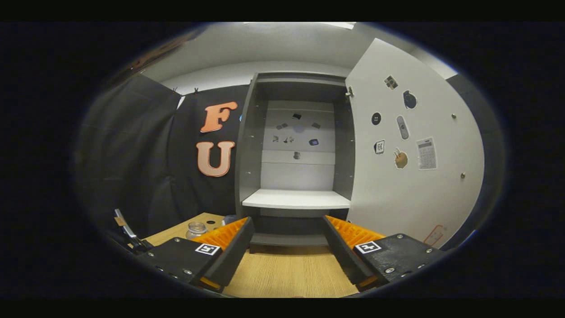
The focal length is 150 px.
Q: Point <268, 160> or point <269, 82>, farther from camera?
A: point <268, 160>
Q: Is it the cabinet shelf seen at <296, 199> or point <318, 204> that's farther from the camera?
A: cabinet shelf seen at <296, 199>
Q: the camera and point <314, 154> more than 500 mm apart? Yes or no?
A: yes
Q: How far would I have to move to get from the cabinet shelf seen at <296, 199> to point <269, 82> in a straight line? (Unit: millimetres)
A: 571
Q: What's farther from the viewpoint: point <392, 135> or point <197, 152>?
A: point <197, 152>
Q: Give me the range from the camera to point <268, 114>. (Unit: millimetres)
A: 780
